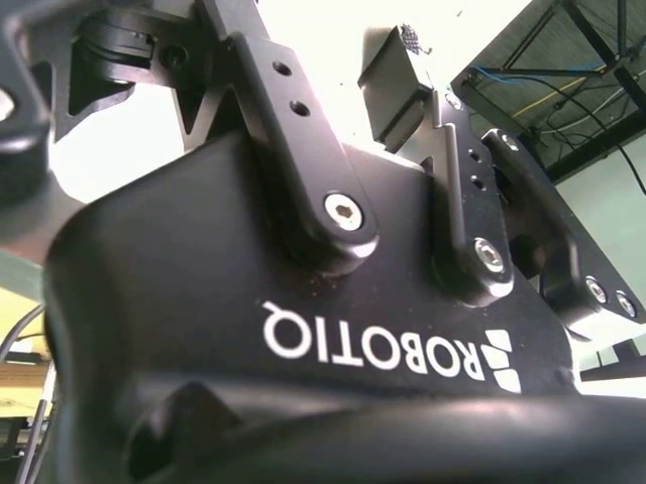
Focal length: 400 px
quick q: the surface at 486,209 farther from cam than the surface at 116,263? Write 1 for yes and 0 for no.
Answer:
1
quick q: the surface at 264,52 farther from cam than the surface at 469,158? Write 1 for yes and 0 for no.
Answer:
0
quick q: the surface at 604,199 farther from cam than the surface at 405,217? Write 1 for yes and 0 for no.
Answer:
1
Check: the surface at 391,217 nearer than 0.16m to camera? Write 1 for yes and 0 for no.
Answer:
1
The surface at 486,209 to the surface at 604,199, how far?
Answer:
1.68m
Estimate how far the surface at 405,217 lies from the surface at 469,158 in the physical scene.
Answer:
0.03m
